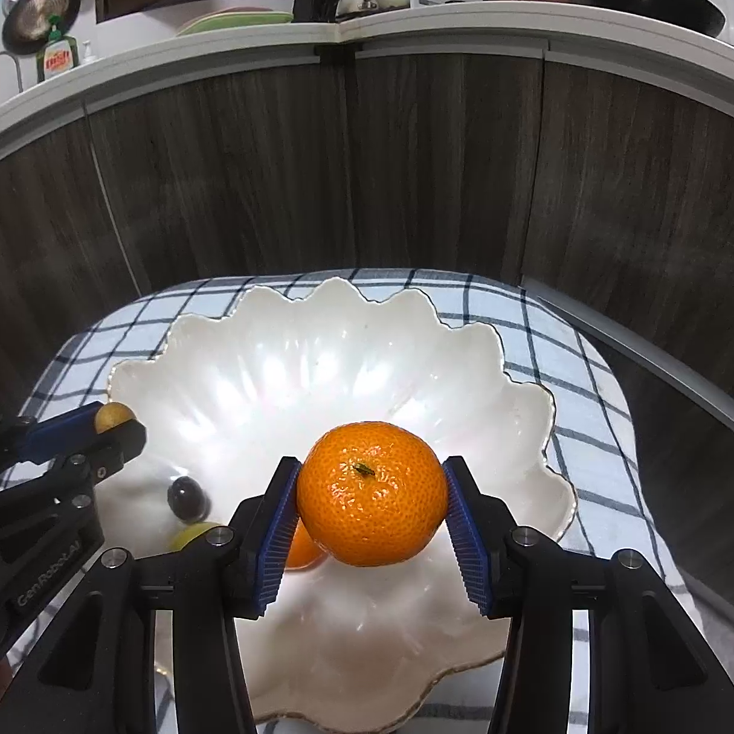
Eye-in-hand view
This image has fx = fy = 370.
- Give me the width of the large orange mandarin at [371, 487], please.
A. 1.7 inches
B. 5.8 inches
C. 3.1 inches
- A. 1.7 inches
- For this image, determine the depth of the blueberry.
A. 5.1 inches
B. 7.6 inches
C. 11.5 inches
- B. 7.6 inches
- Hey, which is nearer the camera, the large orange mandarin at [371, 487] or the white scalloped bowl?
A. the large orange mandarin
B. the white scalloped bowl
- A. the large orange mandarin
